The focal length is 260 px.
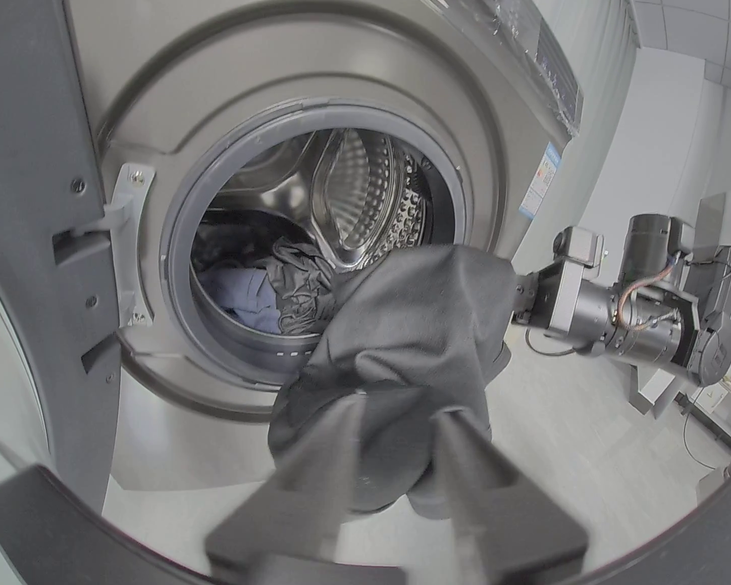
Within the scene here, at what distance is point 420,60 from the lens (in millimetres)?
162

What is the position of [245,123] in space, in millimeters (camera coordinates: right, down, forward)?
(-83, -110, 146)

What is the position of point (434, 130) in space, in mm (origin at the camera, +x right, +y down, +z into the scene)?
(62, -149, 208)

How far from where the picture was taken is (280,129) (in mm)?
155

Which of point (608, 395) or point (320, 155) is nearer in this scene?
point (320, 155)

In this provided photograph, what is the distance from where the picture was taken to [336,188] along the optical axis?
494 millimetres

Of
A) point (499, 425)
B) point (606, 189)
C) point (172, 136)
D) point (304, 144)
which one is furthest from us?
point (606, 189)

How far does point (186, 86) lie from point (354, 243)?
45.4cm

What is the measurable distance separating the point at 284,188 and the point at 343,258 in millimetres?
179

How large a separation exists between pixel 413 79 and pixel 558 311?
228mm

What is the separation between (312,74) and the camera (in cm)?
14.5

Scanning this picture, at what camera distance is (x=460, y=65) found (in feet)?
0.563

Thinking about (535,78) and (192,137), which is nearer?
(192,137)

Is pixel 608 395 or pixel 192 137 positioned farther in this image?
pixel 608 395

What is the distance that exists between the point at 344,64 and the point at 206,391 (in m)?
0.341

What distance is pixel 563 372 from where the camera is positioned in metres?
1.231

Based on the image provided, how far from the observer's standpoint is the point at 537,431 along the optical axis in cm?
78.6

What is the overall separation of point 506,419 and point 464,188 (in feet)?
2.880

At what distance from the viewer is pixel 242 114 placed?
0.143 meters

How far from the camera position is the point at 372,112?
0.173 meters

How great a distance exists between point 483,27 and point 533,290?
0.253 metres

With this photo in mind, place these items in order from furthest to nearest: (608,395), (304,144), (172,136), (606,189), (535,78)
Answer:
(606,189), (608,395), (304,144), (535,78), (172,136)

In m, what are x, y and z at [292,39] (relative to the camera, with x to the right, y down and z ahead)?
(-0.053, -0.164, 0.122)
